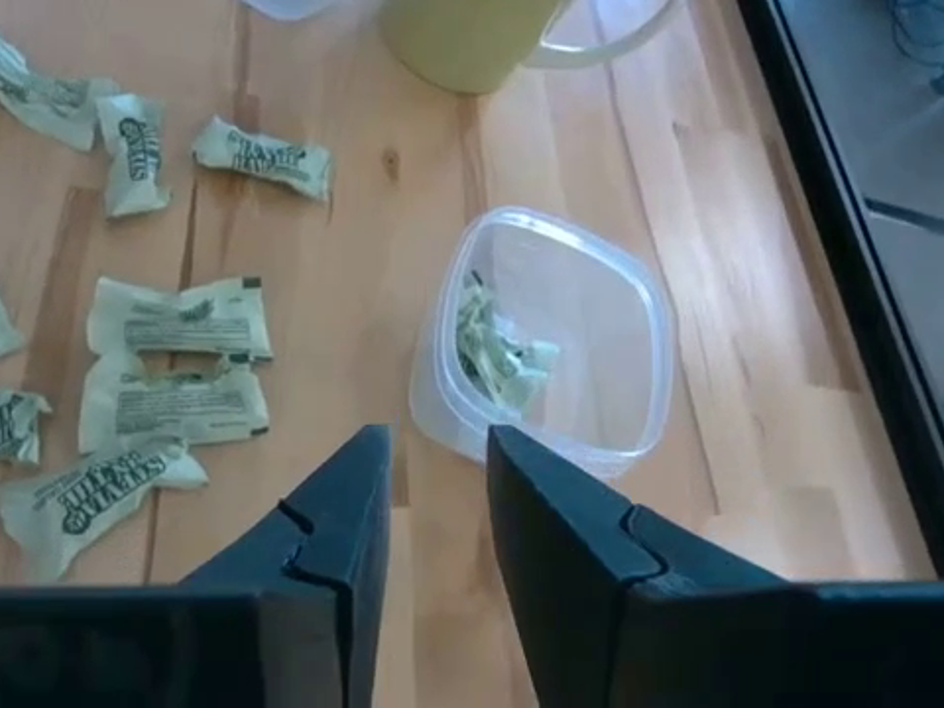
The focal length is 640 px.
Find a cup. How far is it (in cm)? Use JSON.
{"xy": [463, 40], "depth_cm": 30.0}
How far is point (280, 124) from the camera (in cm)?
27.7
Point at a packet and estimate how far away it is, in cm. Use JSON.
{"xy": [61, 508], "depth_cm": 18.4}
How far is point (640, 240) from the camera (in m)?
0.326
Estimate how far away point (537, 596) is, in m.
0.085
